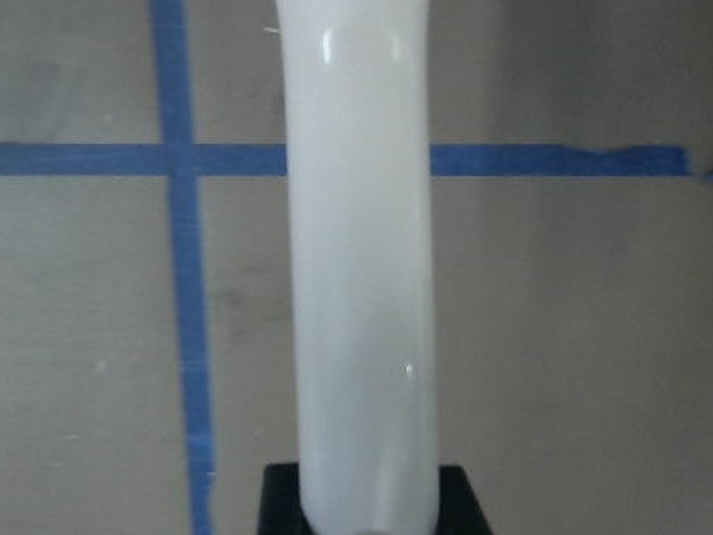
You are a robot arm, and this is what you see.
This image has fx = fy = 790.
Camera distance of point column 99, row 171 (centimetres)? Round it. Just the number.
23
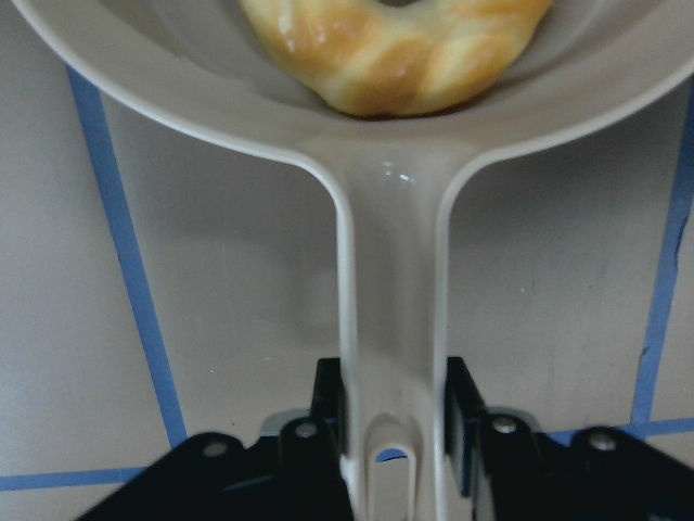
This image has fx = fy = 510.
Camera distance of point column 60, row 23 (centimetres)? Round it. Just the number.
13
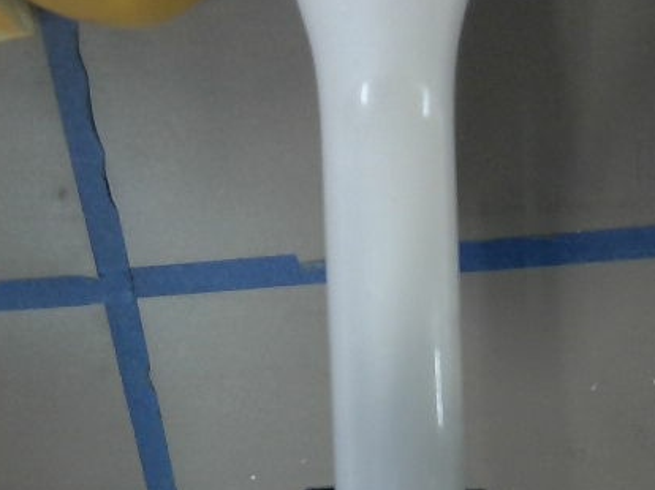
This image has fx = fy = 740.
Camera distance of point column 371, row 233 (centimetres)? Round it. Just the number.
12
